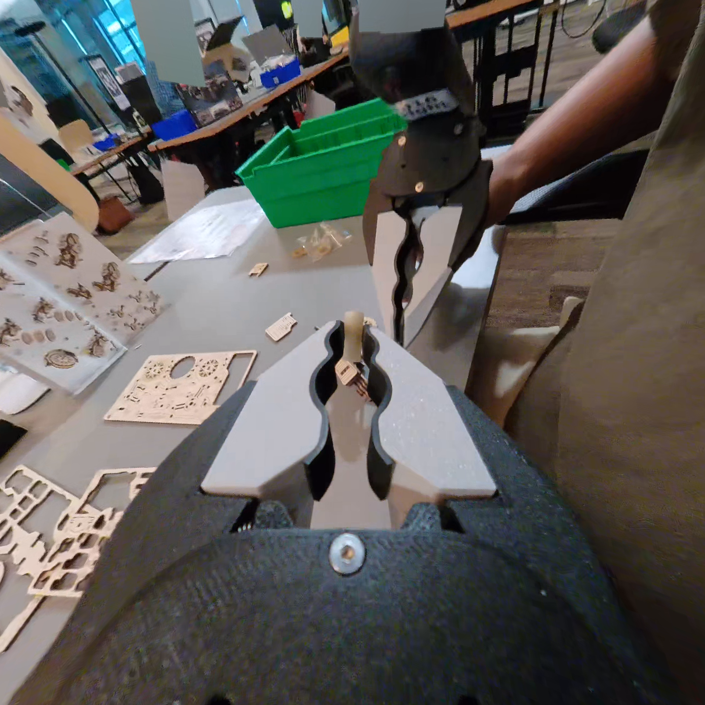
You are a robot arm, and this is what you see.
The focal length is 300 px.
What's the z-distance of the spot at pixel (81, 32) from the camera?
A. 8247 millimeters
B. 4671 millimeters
B
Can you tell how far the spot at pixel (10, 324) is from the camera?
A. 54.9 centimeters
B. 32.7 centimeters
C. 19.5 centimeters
B
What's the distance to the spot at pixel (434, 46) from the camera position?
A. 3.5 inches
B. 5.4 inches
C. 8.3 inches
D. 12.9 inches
B
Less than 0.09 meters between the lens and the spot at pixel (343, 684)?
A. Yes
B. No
A
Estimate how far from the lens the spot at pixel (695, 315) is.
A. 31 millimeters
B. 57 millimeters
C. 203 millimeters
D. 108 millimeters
D
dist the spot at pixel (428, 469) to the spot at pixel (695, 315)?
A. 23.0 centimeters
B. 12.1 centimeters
B
